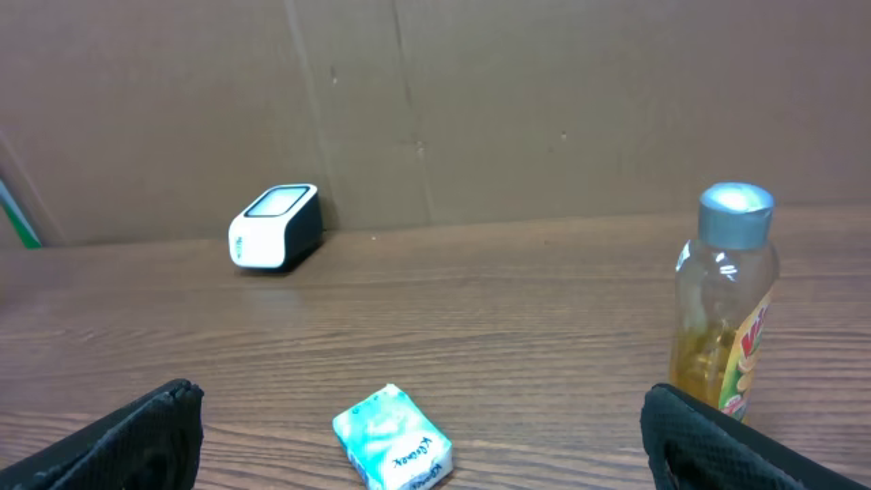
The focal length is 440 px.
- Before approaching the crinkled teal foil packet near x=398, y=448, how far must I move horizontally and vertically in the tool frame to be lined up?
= 2.1 cm left, then 15.8 cm down.
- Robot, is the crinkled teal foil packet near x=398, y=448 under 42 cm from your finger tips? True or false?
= True.
